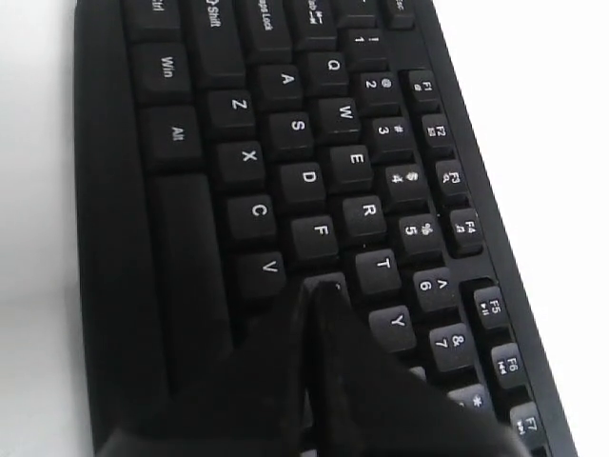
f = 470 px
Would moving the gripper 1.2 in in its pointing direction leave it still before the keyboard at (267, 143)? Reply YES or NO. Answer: YES.
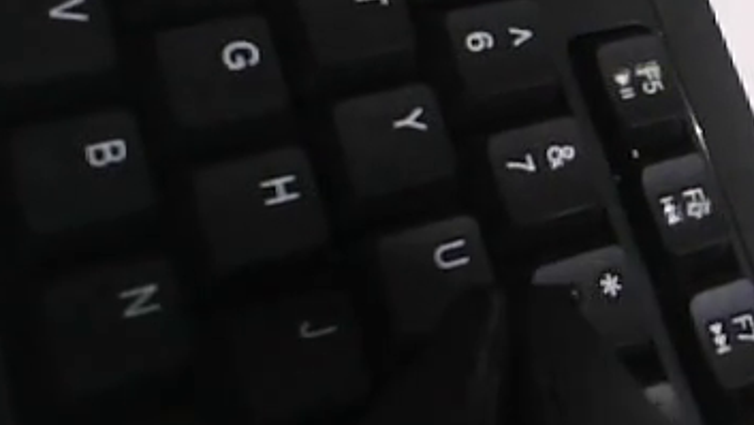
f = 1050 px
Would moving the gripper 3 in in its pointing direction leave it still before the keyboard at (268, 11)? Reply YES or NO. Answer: NO.
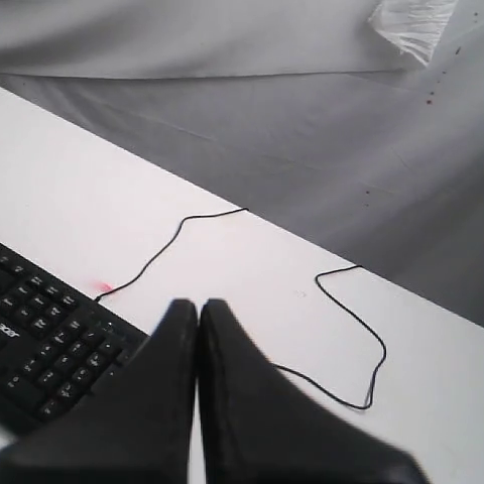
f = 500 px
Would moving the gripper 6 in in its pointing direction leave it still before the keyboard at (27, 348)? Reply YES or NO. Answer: YES.
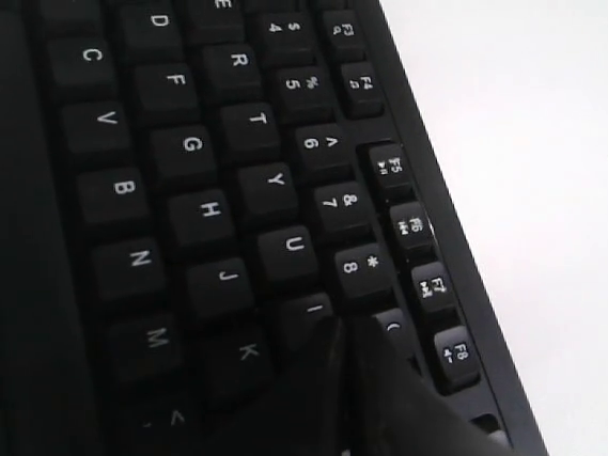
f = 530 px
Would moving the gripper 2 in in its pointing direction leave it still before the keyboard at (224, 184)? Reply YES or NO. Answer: NO.
